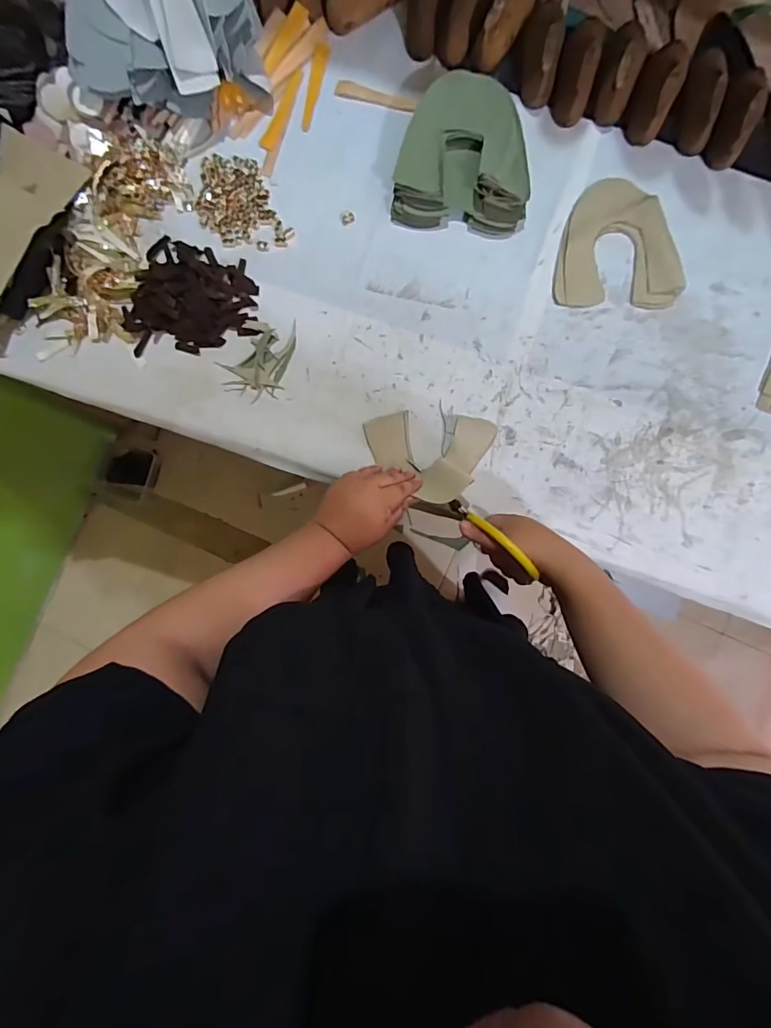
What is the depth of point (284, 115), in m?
0.625
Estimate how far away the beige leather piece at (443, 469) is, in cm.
58.1
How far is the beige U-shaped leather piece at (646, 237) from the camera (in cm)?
60.8
